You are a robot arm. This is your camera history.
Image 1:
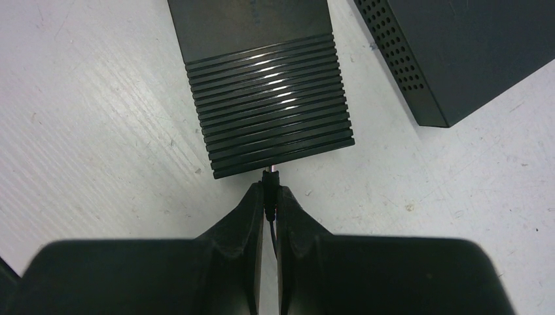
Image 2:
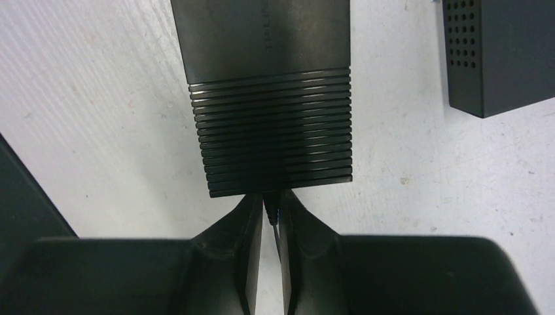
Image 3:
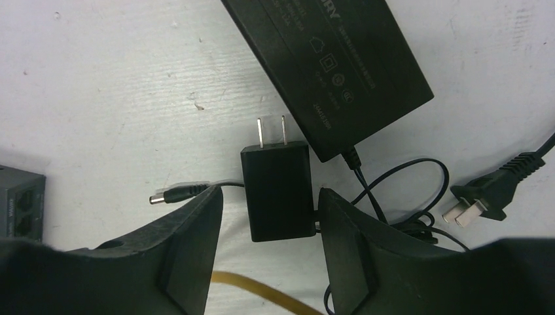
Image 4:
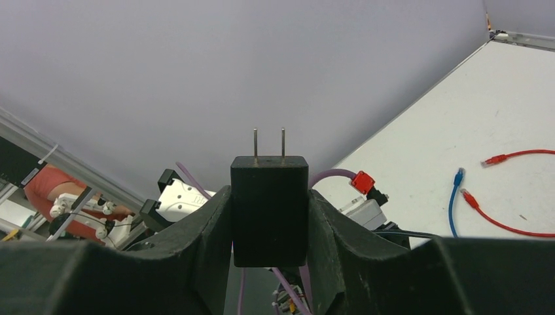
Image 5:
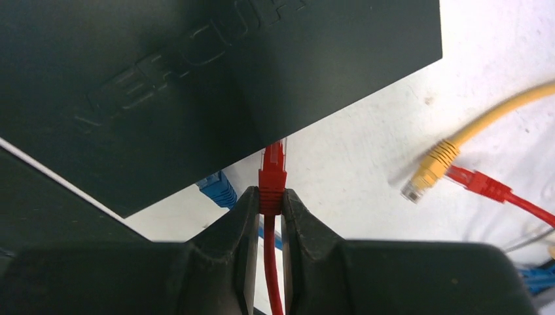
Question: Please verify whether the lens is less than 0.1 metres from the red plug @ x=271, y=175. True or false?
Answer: false

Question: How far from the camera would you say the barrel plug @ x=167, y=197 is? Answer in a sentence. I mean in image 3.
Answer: The estimated depth of the barrel plug @ x=167, y=197 from the camera is 0.173 metres.

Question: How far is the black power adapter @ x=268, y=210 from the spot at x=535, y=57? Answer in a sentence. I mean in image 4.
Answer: The Euclidean distance from the black power adapter @ x=268, y=210 to the spot at x=535, y=57 measures 0.841 metres.

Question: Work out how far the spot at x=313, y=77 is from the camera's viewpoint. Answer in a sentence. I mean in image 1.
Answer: Looking through the camera, the spot at x=313, y=77 is about 0.122 metres away.

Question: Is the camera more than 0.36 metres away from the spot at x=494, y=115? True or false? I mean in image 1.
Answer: false

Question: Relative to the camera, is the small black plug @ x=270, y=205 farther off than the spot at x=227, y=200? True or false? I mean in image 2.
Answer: false

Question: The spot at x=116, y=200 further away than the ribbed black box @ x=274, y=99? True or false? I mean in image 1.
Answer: true

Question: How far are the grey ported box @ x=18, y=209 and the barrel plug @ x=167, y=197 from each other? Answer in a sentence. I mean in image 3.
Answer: The segment joining the grey ported box @ x=18, y=209 and the barrel plug @ x=167, y=197 has a length of 0.084 metres.

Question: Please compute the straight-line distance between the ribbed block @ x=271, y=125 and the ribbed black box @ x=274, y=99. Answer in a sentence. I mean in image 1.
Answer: The segment joining the ribbed block @ x=271, y=125 and the ribbed black box @ x=274, y=99 has a length of 0.011 metres.

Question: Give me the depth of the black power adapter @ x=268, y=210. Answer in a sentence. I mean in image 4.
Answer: Along the camera's viewing axis, the black power adapter @ x=268, y=210 is 0.130 metres out.

